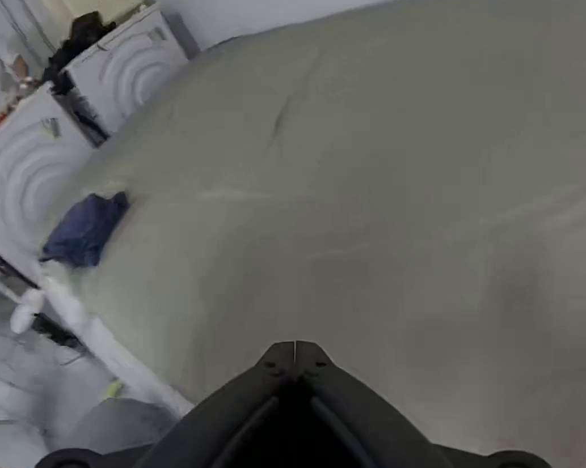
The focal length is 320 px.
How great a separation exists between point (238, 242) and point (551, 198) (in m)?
0.36

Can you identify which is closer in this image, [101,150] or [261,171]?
[261,171]

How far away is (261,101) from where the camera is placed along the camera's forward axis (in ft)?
2.07

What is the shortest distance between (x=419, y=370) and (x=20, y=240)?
4.198 ft

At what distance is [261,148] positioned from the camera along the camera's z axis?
0.51m

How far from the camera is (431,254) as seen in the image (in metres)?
0.28

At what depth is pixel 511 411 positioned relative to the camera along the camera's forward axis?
175mm

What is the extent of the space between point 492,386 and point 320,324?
157mm

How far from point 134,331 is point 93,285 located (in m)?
0.18

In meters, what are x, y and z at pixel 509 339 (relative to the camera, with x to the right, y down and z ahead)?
(0.167, 0.086, 0.207)

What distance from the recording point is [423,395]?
214 millimetres

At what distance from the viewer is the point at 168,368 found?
331 mm

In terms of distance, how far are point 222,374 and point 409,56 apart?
23.36 inches

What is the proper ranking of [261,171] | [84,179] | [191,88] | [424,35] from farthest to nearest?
[191,88] > [84,179] > [424,35] > [261,171]

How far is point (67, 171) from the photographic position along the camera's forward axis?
101.2 cm

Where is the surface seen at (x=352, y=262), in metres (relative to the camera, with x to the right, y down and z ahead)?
(0.058, 0.028, 0.312)

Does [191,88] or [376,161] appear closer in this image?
[376,161]

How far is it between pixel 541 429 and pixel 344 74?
0.61 m

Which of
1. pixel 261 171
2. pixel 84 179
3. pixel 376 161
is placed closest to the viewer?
pixel 376 161

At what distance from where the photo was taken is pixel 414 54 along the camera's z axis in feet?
1.69

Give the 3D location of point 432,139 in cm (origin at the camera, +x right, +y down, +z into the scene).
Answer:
(17.4, -11.5, 36.4)

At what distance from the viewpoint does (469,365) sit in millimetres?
211

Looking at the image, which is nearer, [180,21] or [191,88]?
[191,88]
